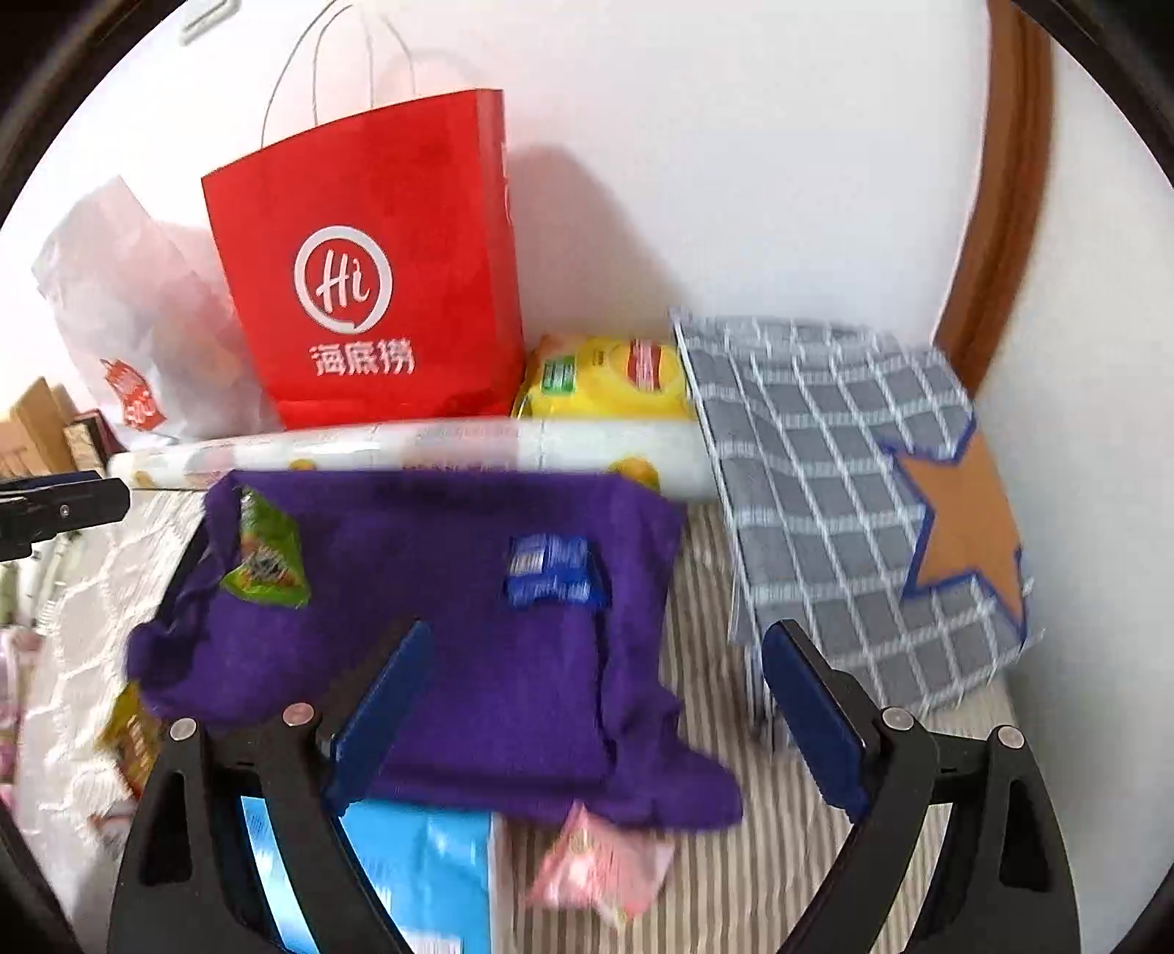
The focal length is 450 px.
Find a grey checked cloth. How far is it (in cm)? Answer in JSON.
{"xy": [800, 409], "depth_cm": 30.9}
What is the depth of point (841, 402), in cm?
31.5
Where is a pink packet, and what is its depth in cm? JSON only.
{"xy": [596, 866], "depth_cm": 14.0}
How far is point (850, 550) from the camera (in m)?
0.250
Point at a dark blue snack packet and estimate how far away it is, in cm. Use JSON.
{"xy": [548, 564], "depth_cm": 26.2}
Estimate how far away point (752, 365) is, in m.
0.320
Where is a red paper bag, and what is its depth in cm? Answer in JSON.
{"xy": [365, 236], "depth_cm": 22.5}
